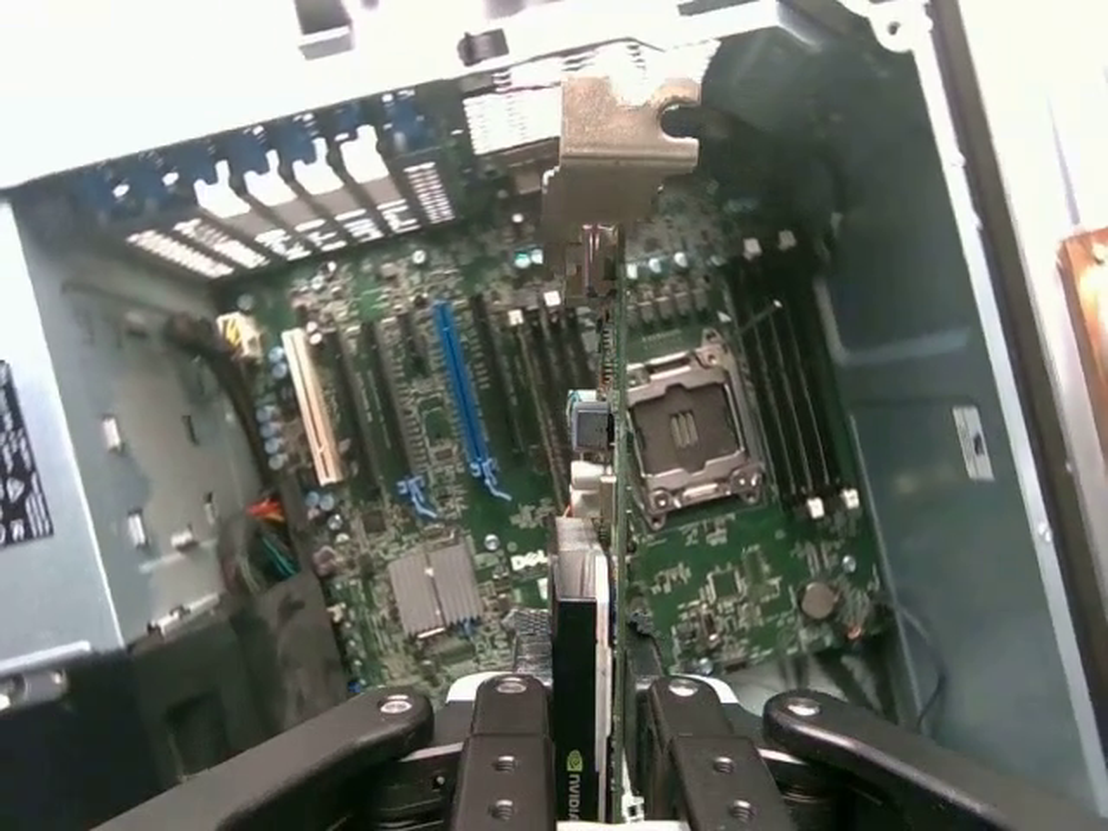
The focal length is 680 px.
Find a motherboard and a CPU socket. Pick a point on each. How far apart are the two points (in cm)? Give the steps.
Motherboard: pixel (421, 359), depth: about 38.2 cm
CPU socket: pixel (695, 425), depth: about 38.5 cm
Offset in the image plane: about 15.8 cm
Depth offset = 38.5 - 38.2 = 0.3 cm
Straight-line distance = sqrt(offset in the image plane^2 + depth offset^2) = sqrt(15.8^2 + 0.3^2) = 15.8 cm
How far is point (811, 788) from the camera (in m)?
0.09
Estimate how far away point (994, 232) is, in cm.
24.1
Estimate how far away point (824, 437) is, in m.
0.39
